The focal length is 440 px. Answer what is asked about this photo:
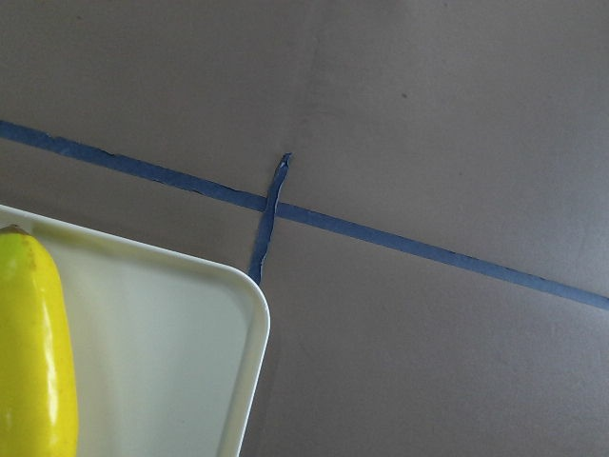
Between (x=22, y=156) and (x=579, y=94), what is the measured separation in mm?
427

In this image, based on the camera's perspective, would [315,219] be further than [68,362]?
Yes

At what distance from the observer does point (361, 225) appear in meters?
0.305

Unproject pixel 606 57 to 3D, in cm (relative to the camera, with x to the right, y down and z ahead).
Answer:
(27.4, -15.8, 39.9)

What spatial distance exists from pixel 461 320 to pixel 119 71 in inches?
11.08

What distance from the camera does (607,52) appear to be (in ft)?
1.313

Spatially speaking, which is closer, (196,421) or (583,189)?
(196,421)

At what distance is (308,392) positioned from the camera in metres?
0.277

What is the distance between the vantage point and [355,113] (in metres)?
0.316

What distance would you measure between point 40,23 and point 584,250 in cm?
42.1

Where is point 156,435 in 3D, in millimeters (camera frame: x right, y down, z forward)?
(-83, 114, 247)

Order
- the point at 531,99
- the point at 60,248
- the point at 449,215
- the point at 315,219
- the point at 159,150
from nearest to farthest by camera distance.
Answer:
the point at 60,248 < the point at 159,150 < the point at 315,219 < the point at 449,215 < the point at 531,99

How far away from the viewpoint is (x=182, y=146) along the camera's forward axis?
0.911 feet

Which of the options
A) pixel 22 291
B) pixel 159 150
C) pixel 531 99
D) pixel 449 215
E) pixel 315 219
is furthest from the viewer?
pixel 531 99

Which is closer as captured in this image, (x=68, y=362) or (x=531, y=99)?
(x=68, y=362)

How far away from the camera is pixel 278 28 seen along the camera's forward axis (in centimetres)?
30.9

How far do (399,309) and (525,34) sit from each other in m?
0.262

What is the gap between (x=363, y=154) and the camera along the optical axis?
1.028 feet

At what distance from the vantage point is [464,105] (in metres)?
0.345

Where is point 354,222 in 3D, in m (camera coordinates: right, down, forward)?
(0.034, -0.006, 0.304)

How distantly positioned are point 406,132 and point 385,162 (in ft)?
0.098

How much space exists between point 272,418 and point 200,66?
0.747ft

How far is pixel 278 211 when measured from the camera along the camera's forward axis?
28.9 centimetres
